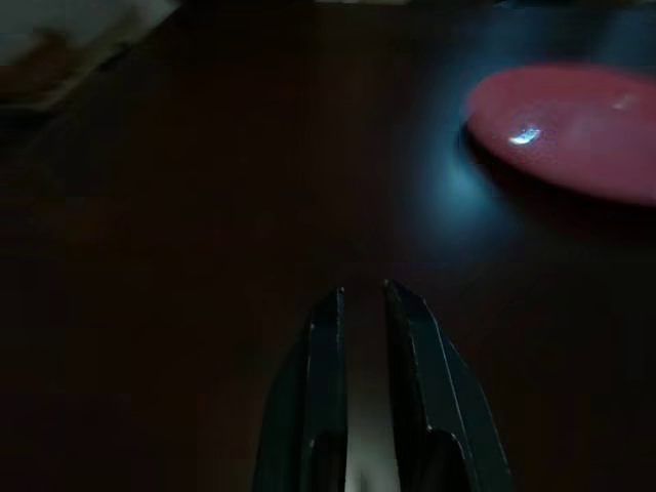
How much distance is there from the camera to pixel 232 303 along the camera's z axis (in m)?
0.202

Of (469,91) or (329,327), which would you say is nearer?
(329,327)

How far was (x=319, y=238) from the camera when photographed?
0.239 meters

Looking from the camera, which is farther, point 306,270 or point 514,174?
point 514,174

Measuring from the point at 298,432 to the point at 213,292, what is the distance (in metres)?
0.152

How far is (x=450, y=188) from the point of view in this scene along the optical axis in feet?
0.901

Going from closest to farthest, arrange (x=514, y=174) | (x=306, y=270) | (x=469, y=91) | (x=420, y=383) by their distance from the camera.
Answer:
(x=420, y=383) < (x=306, y=270) < (x=514, y=174) < (x=469, y=91)

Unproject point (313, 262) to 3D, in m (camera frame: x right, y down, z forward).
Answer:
(-0.011, 0.009, 0.224)

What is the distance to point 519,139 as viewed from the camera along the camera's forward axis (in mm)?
313

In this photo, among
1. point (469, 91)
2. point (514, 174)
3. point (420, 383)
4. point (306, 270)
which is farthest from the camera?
point (469, 91)

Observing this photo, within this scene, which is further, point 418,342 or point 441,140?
point 441,140

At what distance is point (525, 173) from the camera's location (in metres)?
0.282

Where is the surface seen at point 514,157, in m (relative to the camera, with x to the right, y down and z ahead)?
(0.124, -0.060, 0.288)

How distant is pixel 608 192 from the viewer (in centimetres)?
24.6

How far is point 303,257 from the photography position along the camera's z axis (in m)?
0.227

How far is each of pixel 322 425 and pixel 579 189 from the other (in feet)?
0.810

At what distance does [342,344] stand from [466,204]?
20.4cm

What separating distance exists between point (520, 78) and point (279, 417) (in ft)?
1.270

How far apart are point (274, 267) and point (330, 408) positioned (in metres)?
0.157

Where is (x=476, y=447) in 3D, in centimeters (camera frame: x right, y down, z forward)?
(2.1, 3.0, 6.3)

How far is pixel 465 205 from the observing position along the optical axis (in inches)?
10.30

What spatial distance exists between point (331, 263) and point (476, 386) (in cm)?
15.3

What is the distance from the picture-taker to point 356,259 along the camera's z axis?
226mm
